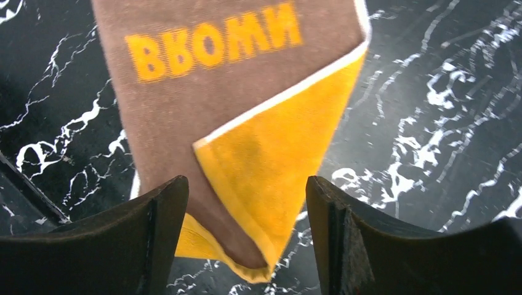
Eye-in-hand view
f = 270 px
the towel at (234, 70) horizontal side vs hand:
Left.
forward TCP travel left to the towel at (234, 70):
11.5 cm.
